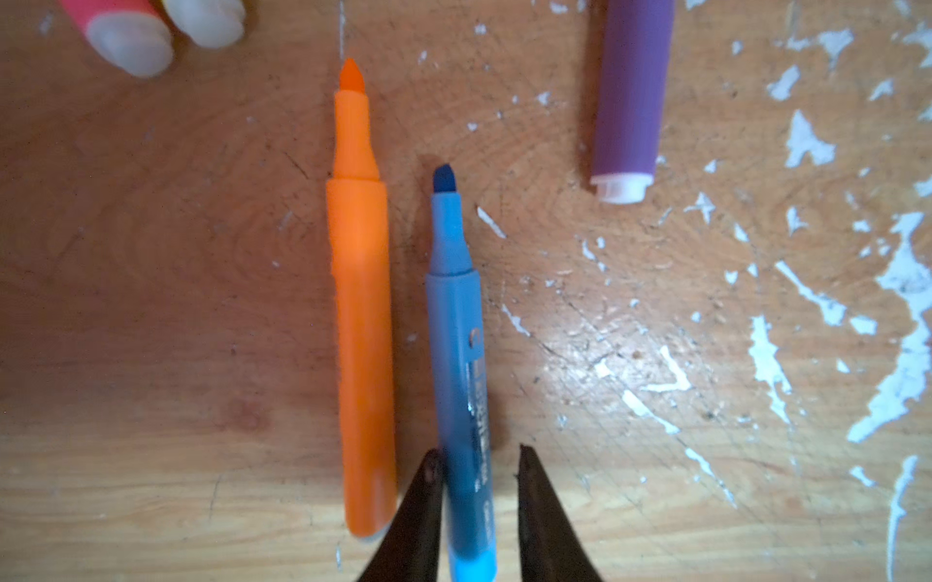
If the purple pen at (639,25) is towed to the left on screen, is it being pulled toward the pink pen at (124,29)?
Answer:
Yes
From the camera's view, to which side is the pink pen at (124,29) displaced from the gripper, left or right?
Answer:
Left
Were the wrist camera rolled upside down about its lens axis, would the orange pen at (357,195) show up to the right or left of the purple pen at (639,25)?
Answer:
Right
With a dark bar growing down from the image's top, would the purple pen at (639,25) stay uncovered longer than the blue pen at (454,292)?
Answer:
No
A tray lid slides in from the camera's right side. Which is hidden last: the cap at (619,188) or the orange pen at (357,195)?
Answer:
The orange pen
If a pointer landed on the blue pen at (454,292) when it was meant for the cap at (619,188), which direction would correct it, left or right?
Answer:
Right
